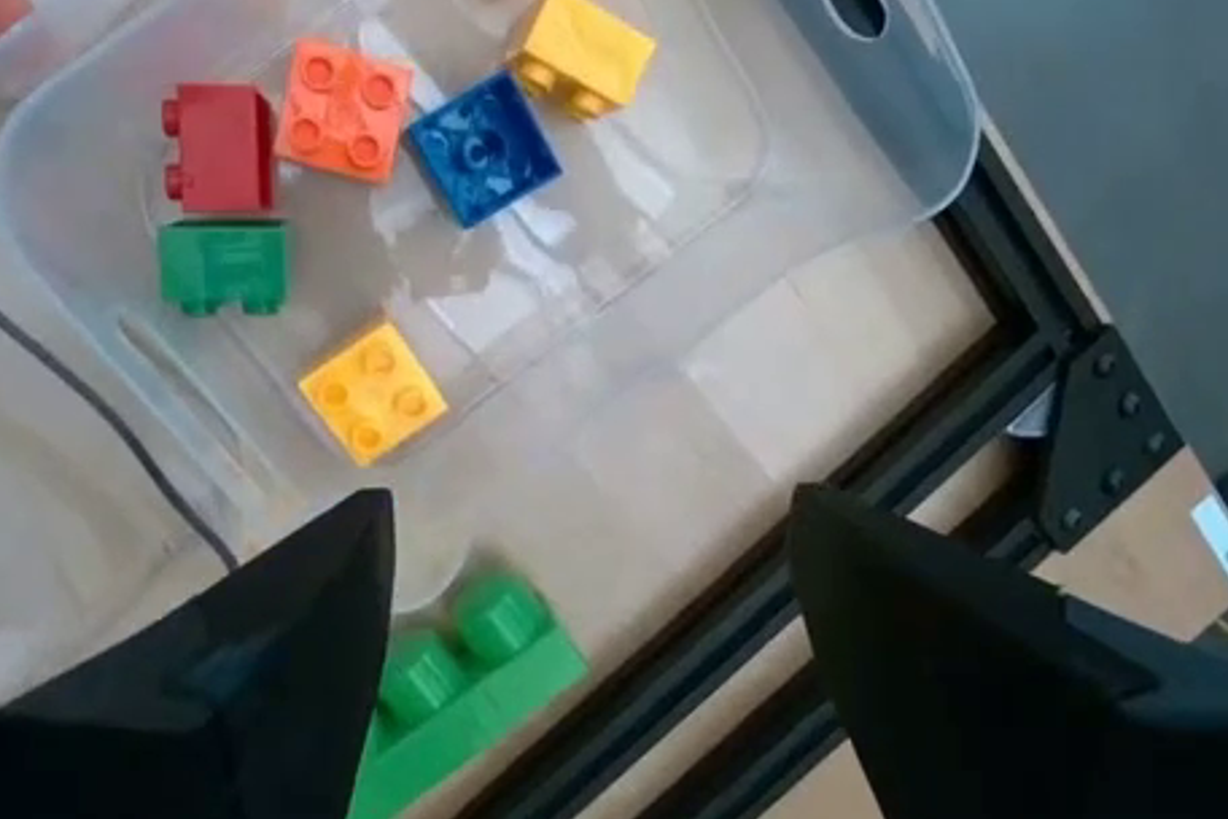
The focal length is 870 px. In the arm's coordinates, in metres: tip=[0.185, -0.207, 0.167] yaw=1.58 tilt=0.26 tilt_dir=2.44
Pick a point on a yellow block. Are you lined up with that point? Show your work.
Yellow block: pixel (372, 391)
Where the gripper would land: (449, 366)
Error right in the image ≈ -0.025 m
Error up in the image ≈ -0.004 m
Image right, in the arm's axes = (cos(yaw), sin(yaw)) = (cos(1.58), sin(1.58)) = (-0.009, 1.000)
Image up, in the arm's axes = (-sin(yaw), cos(yaw)) = (-1.000, -0.009)
Move = error right × image right + error up × image up = -0.025 × (-0.009, 1.000) + (-0.004) × (-1.000, -0.009) = (0.004, -0.025) m
New position = tip + move = (0.185, -0.207) + (0.004, -0.025) = (0.189, -0.232) m
Distance to move = √(0.004² + (-0.025)²) = 0.025 m
Lined up (within 0.02 m)? 0.025 ≥ 0.02, so no
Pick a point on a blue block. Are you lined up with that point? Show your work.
Blue block: pixel (480, 141)
Where the gripper would land: (449, 366)
Error right in the image ≈ 0.007 m
Error up in the image ≈ 0.067 m
Image right, in the arm's axes = (cos(yaw), sin(yaw)) = (cos(1.58), sin(1.58)) = (-0.009, 1.000)
Image up, in the arm's axes = (-sin(yaw), cos(yaw)) = (-1.000, -0.009)
Move = error right × image right + error up × image up = 0.007 × (-0.009, 1.000) + 0.067 × (-1.000, -0.009) = (-0.067, 0.006) m
New position = tip + move = (0.185, -0.207) + (-0.067, 0.006) = (0.118, -0.201) m
Distance to move = √((-0.067)² + 0.006²) = 0.067 m
Lined up (within 0.02 m)? 0.067 ≥ 0.02, so no
